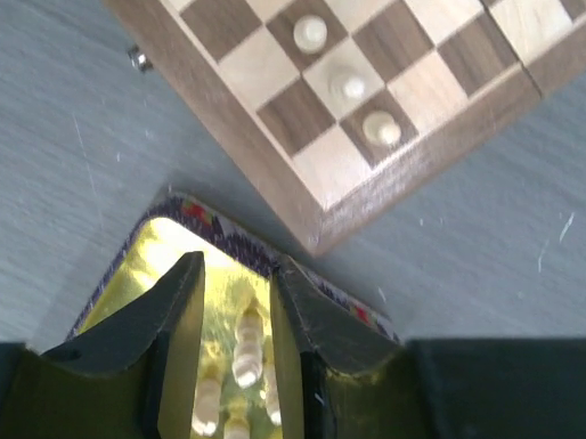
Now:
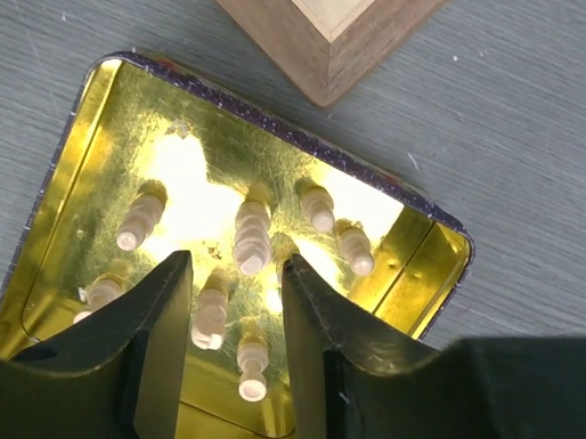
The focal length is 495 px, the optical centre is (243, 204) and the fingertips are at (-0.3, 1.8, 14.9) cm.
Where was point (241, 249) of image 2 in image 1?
[239, 362]
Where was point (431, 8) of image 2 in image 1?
[405, 192]
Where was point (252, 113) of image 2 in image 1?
[259, 256]
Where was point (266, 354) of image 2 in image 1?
[248, 435]
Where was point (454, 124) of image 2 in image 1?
[417, 271]
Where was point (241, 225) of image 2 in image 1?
[240, 337]
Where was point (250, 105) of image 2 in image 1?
[258, 244]
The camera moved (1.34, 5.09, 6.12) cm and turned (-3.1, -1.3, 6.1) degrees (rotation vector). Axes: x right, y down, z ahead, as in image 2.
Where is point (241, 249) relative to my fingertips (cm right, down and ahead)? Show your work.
Match in image 1: (239, 362)
Lens distortion: small
With the camera's turn undone = (239, 362) rotated by (3.1, 1.3, -6.1) degrees = (265, 332)
Disparity in y = 332 - 249 = 83 px
Pixels from centre = 332 - 204 = 128 px
Depth = (focal length * move down - pixels from centre * move ahead) / disparity = (495 * 5.09 - 128 * 6.12) / 83 = (2519.55 - 783.36) / 83 = 1736.19 / 83 = 20.9 cm
Right of the camera = (x - centre x) * depth / focal length = (241 - 243) * 20.9 / 495 = -0.1 cm
Down from the camera = (y - centre y) * depth / focal length = (249 - 204) * 20.9 / 495 = 1.9 cm
Offset = (right, down, depth) - fingertips = (-0.1, 1.9, 20.9) - (-0.3, 1.8, 14.9) = (0.2, 0.1, 6.0) cm
Between the fingers? no
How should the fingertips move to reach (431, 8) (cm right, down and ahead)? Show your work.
Match in image 1: (405, 192)
Lens distortion: small
With the camera's turn undone = (405, 192) rotated by (3.1, 1.3, -6.1) degrees = (414, 147)
Disparity in y = 147 - 8 = 139 px
Pixels from centre = 147 - 204 = -57 px
Depth = (focal length * move down - pixels from centre * move ahead) / disparity = (495 * 5.09 - (-57) * 6.12) / 139 = (2519.55 - (-348.84)) / 139 = 2868.39 / 139 = 20.6 cm
Right of the camera = (x - centre x) * depth / focal length = (431 - 243) * 20.6 / 495 = 7.8 cm
Down from the camera = (y - centre y) * depth / focal length = (8 - 204) * 20.6 / 495 = -8.2 cm
Offset = (right, down, depth) - fingertips = (7.8, -8.2, 20.6) - (-0.3, 1.8, 14.9) = (8.1, -10.0, 5.7) cm
Between the fingers? no
